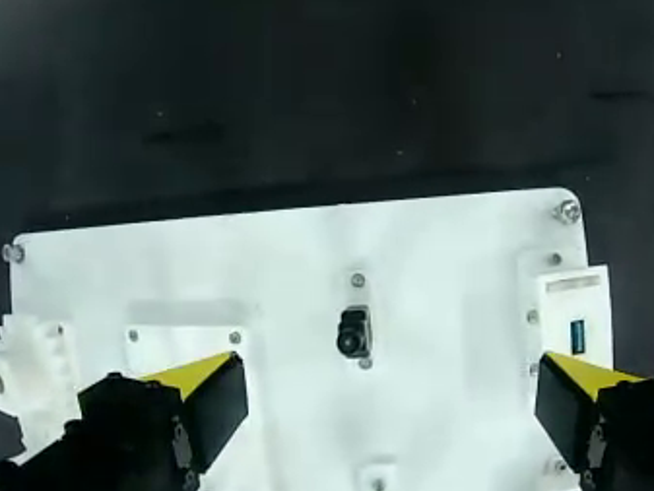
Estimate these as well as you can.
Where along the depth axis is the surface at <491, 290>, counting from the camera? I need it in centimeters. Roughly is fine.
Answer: 15cm
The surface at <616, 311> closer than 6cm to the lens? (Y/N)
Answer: N
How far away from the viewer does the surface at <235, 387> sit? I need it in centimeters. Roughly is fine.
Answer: 10cm
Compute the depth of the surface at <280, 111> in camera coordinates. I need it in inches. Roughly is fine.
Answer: 7in
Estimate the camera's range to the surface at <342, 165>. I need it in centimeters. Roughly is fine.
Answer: 16cm
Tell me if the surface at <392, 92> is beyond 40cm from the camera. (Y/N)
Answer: N
